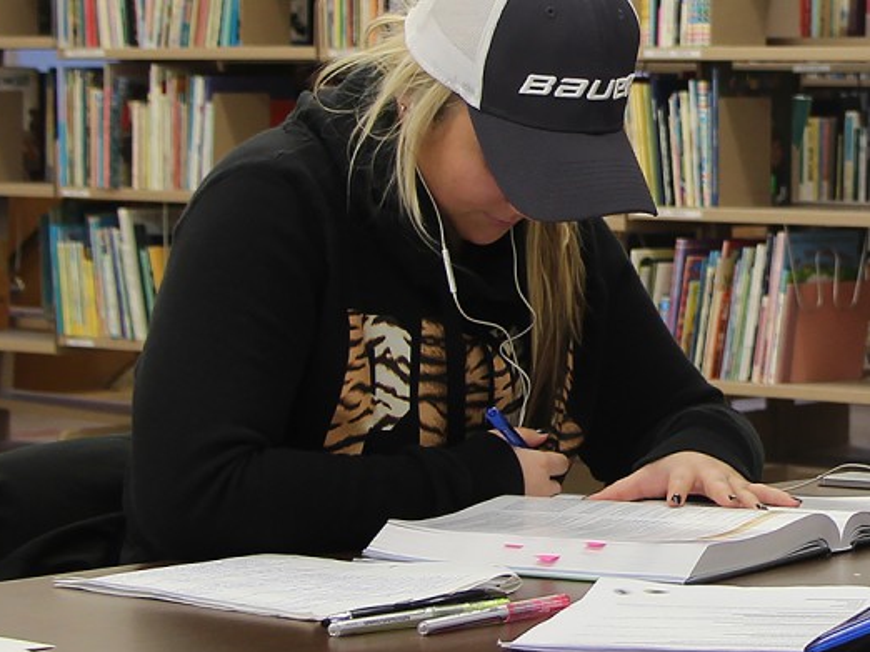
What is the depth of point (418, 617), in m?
3.78
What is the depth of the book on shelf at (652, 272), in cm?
785.2
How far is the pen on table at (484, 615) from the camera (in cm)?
389.3
